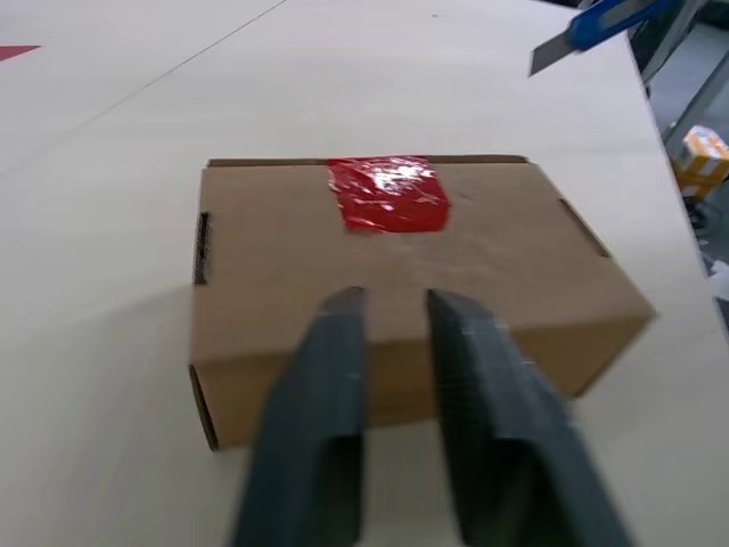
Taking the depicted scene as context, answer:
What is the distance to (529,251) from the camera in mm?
147

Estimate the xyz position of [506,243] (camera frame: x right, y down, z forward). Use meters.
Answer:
(0.047, -0.011, 0.148)

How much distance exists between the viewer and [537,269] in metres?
0.141

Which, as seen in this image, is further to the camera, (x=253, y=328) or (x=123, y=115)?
(x=123, y=115)

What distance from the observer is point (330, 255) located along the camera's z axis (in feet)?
0.441

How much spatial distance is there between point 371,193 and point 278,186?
0.107ft

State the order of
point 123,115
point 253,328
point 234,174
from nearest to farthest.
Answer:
point 253,328, point 234,174, point 123,115

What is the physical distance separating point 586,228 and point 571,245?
0.014 metres

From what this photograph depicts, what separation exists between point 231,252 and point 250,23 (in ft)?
1.268

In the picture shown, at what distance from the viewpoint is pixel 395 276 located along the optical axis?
0.430ft

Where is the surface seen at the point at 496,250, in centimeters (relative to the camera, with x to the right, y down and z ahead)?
(4.2, -0.8, 14.5)

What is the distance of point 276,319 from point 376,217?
5.3cm

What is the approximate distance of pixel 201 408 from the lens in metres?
0.123

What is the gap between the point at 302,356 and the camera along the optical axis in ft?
0.229

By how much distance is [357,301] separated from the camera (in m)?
0.087

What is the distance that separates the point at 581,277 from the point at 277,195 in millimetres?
102

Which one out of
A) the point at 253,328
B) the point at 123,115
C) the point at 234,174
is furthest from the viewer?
the point at 123,115

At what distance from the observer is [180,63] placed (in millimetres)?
358

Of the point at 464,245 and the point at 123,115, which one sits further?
the point at 123,115

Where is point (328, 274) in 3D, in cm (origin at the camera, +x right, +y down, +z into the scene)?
(-1.0, 0.0, 12.9)

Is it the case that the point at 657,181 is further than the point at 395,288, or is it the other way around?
the point at 657,181

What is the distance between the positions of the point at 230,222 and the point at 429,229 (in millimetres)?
64

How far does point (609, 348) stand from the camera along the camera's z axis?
143 mm
